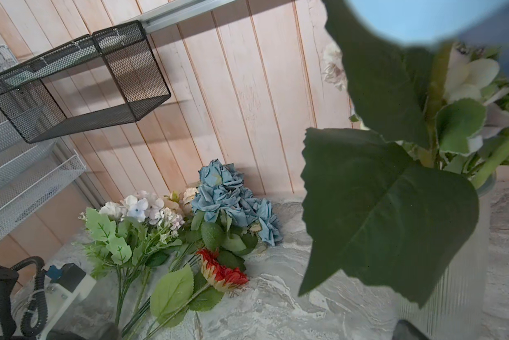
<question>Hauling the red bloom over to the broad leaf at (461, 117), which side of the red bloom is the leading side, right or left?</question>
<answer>right</answer>
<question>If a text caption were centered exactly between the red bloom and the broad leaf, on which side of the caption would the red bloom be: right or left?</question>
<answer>left</answer>
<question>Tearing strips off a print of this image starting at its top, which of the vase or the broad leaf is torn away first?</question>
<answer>the broad leaf</answer>
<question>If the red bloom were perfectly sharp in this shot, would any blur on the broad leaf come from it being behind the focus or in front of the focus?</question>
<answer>in front of the focus</answer>
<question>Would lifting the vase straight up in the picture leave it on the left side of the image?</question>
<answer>no</answer>
